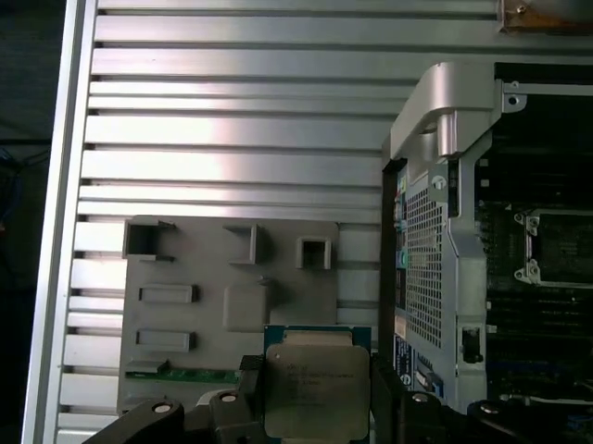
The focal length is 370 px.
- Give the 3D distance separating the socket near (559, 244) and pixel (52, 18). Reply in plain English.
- The distance from the socket near (559, 244) to pixel (52, 18) is 172.0 cm.
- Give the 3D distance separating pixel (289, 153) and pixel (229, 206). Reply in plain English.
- The distance from pixel (289, 153) to pixel (229, 206) is 8.6 cm.
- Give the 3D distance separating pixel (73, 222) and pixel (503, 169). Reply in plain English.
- The distance from pixel (73, 222) to pixel (503, 169) is 45.1 cm.
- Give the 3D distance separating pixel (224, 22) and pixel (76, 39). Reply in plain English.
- The distance from pixel (224, 22) to pixel (76, 39) is 17.3 cm.
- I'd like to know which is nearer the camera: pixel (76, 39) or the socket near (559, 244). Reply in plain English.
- From the camera's viewpoint, the closer of pixel (76, 39) and the socket near (559, 244) is the socket near (559, 244).
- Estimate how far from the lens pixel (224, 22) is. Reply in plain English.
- The depth of pixel (224, 22) is 41.3 cm.
